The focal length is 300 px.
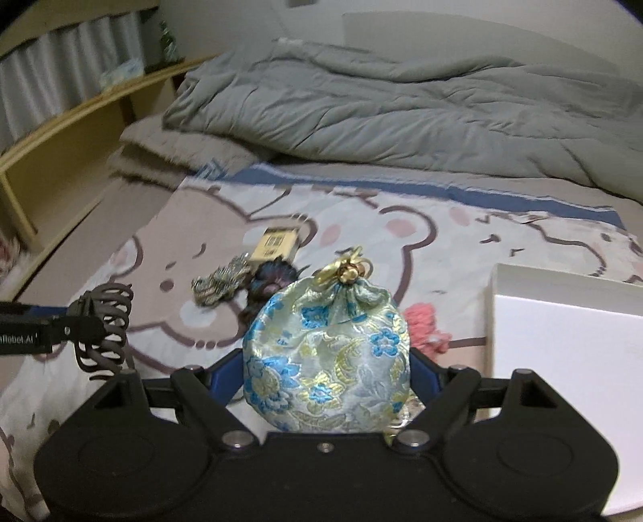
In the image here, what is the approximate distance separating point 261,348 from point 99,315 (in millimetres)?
166

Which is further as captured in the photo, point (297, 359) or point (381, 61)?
point (381, 61)

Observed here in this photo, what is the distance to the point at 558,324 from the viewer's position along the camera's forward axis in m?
0.274

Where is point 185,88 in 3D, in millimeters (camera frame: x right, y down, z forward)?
(-376, -501, 603)

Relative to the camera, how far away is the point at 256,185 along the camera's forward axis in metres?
0.554

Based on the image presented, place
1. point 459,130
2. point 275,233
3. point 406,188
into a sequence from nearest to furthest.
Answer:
1. point 275,233
2. point 406,188
3. point 459,130

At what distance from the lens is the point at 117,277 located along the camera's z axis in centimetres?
42.5

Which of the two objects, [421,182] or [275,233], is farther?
[421,182]

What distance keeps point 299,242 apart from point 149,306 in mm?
244

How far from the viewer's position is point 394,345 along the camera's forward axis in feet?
0.382

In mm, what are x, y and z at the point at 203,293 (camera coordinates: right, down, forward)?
(-160, 18, 360)

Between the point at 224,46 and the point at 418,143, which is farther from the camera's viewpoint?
the point at 224,46

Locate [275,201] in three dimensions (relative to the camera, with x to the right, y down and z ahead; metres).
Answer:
(-0.095, -0.140, 0.521)

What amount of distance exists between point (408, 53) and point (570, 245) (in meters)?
0.906

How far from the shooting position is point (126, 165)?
689 mm

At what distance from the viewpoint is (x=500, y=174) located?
55.7 centimetres

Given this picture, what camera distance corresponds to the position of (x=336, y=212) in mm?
468

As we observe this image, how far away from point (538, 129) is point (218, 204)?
73.1 cm

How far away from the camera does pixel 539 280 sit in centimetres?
28.9

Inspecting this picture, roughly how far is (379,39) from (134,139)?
891 millimetres

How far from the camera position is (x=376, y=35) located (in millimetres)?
814

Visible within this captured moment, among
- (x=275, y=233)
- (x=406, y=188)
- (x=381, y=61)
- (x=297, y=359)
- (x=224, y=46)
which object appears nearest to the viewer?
(x=297, y=359)

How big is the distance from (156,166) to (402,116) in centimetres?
63.7
